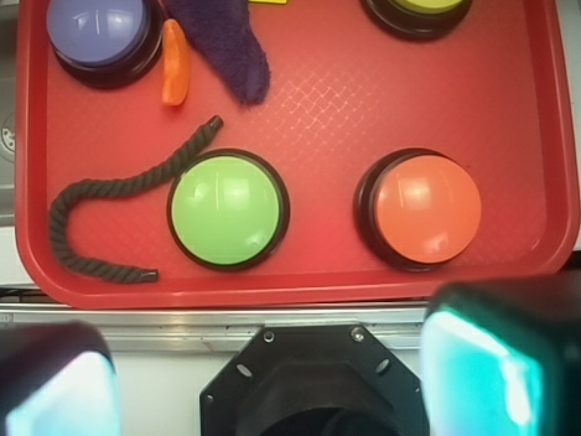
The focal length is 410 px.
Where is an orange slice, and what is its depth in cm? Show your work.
Location: (176, 66)
Edges: (175, 107), (177, 21)
Size in pixels = sqrt((177 - 175)^2 + (107 - 21)^2) = 86 px
Actual size: about 6.1 cm
Distance = focal length * actual size / size in pixels = 410 * 6.1 / 86 = 29.1 cm
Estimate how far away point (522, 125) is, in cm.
30.1
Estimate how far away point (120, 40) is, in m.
0.274
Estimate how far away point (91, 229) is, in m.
0.293
